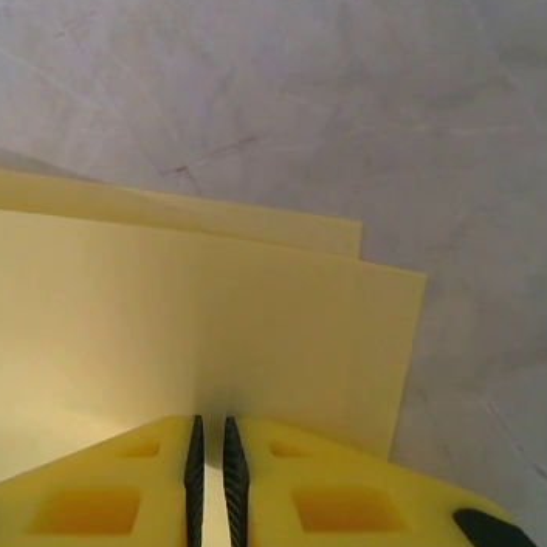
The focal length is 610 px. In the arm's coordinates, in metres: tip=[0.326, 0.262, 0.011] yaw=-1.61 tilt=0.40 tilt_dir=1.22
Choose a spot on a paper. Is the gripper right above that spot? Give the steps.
Paper: at (2, 319)
Spot straight below the gripper: (216, 446)
Offset right in the picture ≈ -0.038 m
Offset up in the picture ≈ 0.016 m
Picture right, in the arm's axes = (cos(yaw), sin(yaw)) = (cos(-1.61), sin(-1.61)) = (-0.039, -0.999)
Picture up, in the arm's axes = (-sin(yaw), cos(yaw)) = (0.999, -0.039)
Move = offset right * picture right + offset up * picture up = -0.038 * (-0.039, -0.999) + 0.016 * (0.999, -0.039) = (0.017, 0.037) m
Target = tip + move = (0.326, 0.262) + (0.017, 0.037) = (0.343, 0.299) m
Distance to move = sqrt(0.017^2 + 0.037^2) = 0.041 m
Lined up (within 0.02 m)? 0.041 >= 0.02, so no
